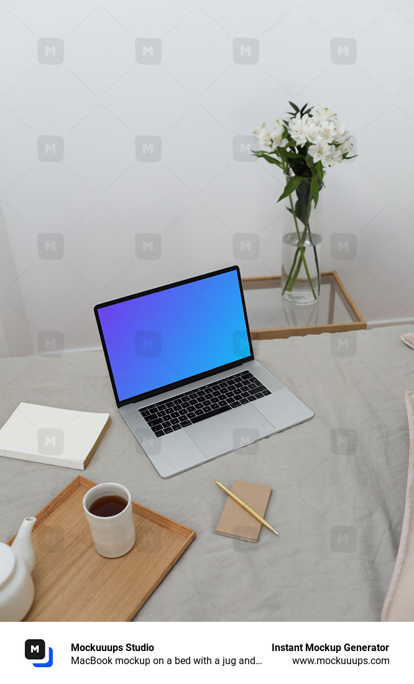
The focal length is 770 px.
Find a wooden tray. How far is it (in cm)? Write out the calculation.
Position in the image: (94, 573)
Edge pixels: (32, 574), (194, 538)
Size in pixels = √((194 - 32)² + (574 - 538)²) = 166 px
Actual size ≈ 27.7 cm
Distance = focal length × actual size / size in pixels = 770 × 27.7 / 166 = 128.5 cm
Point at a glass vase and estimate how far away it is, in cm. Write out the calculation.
Position in the image: (302, 249)
Edge pixels: (300, 305), (303, 180)
Size in pixels = √((303 - 300)² + (305 - 180)²) = 125 px
Actual size ≈ 31.2 cm
Distance = focal length × actual size / size in pixels = 770 × 31.2 / 125 = 192.2 cm
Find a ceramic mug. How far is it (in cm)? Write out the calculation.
Position in the image: (109, 524)
Edge pixels: (102, 484), (117, 558)
Size in pixels = √((117 - 102)² + (558 - 484)²) = 76 px
Actual size ≈ 12.6 cm
Distance = focal length × actual size / size in pixels = 770 × 12.6 / 76 = 127.7 cm
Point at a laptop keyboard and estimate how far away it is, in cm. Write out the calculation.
Position in the image: (203, 403)
Edge pixels: (147, 423), (260, 383)
Size in pixels = √((260 - 147)² + (423 - 383)²) = 120 px
Actual size ≈ 24.8 cm
Distance = focal length × actual size / size in pixels = 770 × 24.8 / 120 = 159.1 cm
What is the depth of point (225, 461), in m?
1.446
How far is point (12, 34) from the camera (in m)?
1.914
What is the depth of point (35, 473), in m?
1.439
